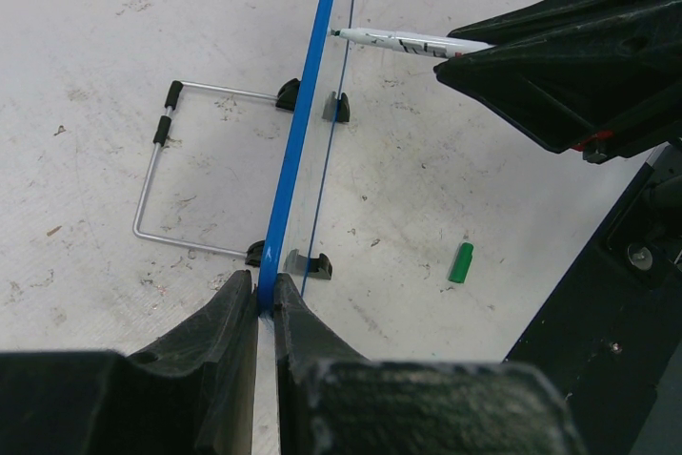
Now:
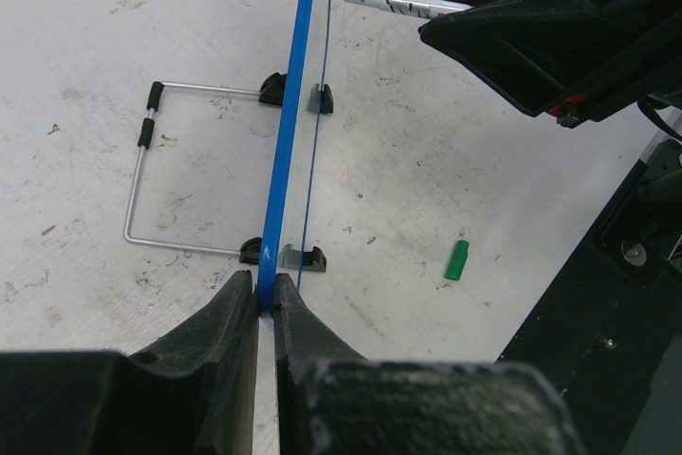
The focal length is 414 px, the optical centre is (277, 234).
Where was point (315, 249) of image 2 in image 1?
[322, 256]
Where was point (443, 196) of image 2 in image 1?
[447, 199]
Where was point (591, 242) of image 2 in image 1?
[597, 246]
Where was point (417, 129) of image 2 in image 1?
[422, 131]
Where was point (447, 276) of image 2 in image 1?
[451, 278]
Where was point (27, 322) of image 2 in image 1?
[32, 322]
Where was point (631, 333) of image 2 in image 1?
[637, 337]
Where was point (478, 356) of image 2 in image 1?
[481, 357]
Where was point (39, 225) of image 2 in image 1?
[45, 226]
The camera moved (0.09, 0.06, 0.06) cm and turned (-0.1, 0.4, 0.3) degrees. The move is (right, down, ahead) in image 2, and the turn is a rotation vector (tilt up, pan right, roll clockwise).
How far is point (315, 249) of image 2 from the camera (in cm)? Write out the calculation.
Same point in image 1: (322, 256)
Lens distortion: small
With the camera's turn undone = (322, 256) rotated by (0.1, -0.4, -0.3) degrees = (319, 255)
Shift in y = 255 - 249 = 6 px, too small to triangulate
Depth: about 35.5 cm
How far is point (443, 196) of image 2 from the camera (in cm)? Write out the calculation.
Same point in image 1: (447, 199)
Lens distortion: small
With the camera's turn undone = (447, 199) rotated by (0.1, -0.4, -0.3) degrees = (443, 197)
Shift in y = 197 - 196 = 1 px, too small to triangulate
Depth: about 41.3 cm
